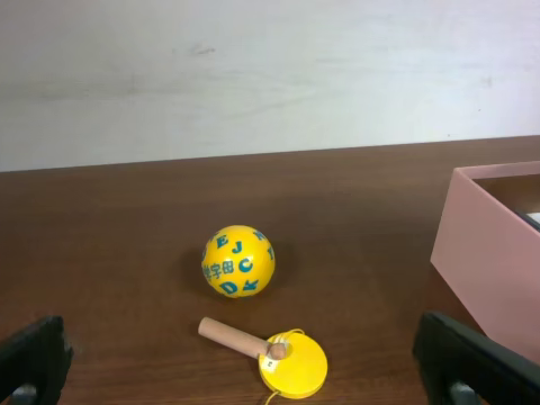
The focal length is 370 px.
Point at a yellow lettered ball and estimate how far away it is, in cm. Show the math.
Pixel: (237, 259)
Endpoints: (213, 236), (264, 287)
Apparent size = sqrt((264 - 213)^2 + (287 - 236)^2) = 72 px
Physical size ≈ 6.2 cm
Distance = focal length * physical size / apparent size = 370 * 6.2 / 72 = 31.9 cm
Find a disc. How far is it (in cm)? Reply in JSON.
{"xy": [295, 375], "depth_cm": 25.6}
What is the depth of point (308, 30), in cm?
53.9
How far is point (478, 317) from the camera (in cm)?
28.7
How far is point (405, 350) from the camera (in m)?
0.279
